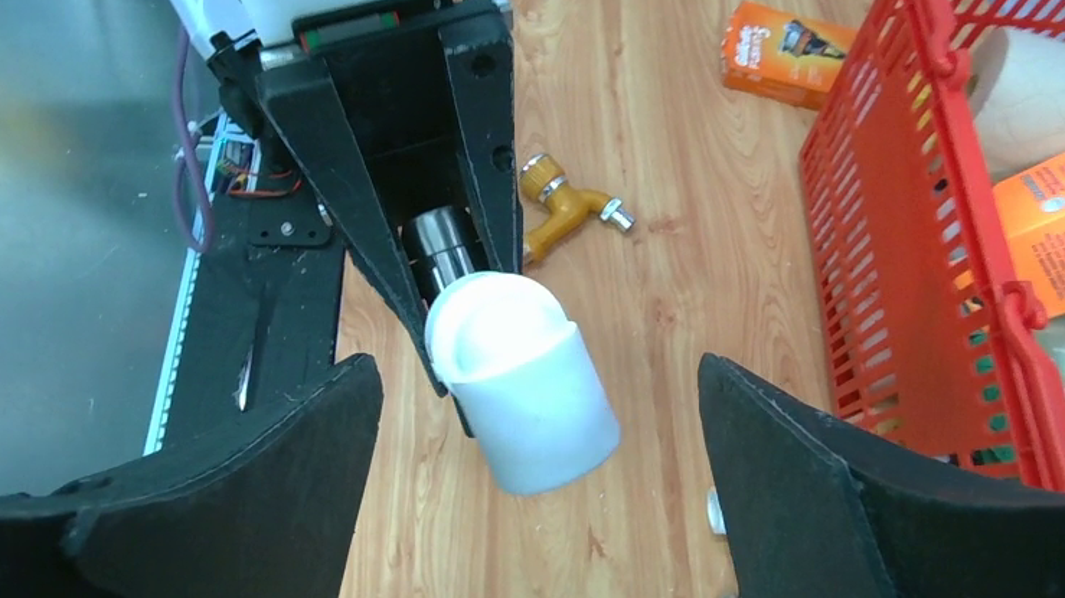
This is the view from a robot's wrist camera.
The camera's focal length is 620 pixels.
Q1. If you slide a sheet of paper up over the printed photo from its bottom edge, which of the fitting or the brass tap gets hidden first?
A1. the fitting

Q2. Is the claim 'the fitting is nearer the camera than the brass tap' true?
A2. yes

Q3. Which of the brass tap or the fitting leaves more empty space between itself and the top of the image?
A3. the fitting

